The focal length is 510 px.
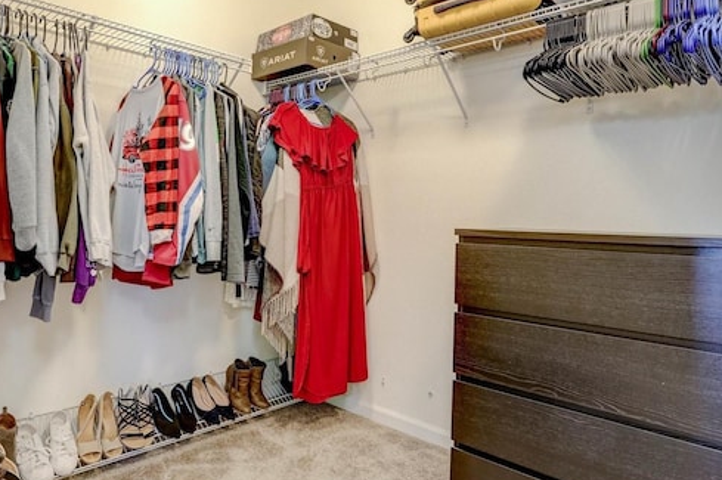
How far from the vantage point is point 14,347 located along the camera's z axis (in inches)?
75.9

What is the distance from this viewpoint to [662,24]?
1492 millimetres

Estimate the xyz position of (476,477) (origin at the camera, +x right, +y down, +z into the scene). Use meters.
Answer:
(0.36, 0.76, 1.69)

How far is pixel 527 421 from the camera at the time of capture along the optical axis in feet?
5.18

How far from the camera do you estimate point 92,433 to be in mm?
2027

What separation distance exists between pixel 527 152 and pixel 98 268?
175 cm

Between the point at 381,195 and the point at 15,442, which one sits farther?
the point at 381,195

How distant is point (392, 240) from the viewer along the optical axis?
2.60 metres

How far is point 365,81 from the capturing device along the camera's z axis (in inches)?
105

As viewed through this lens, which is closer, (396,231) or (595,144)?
(595,144)

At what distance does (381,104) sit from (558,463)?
1785 millimetres

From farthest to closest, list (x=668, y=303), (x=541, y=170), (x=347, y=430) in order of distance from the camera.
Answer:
(x=347, y=430)
(x=541, y=170)
(x=668, y=303)

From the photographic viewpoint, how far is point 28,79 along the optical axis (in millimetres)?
1556

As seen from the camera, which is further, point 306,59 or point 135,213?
point 306,59

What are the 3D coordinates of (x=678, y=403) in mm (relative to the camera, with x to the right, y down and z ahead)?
(789, 408, 1349)

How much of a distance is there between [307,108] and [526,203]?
3.68ft

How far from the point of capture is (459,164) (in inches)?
91.6

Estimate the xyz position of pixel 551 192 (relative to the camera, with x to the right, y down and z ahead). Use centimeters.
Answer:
(75, -19, 207)

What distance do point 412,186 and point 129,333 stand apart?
151cm

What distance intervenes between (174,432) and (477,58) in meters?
2.10

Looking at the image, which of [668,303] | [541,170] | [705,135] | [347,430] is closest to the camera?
[668,303]

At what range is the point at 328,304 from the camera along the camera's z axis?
239cm

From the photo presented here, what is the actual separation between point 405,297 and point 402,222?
1.23ft
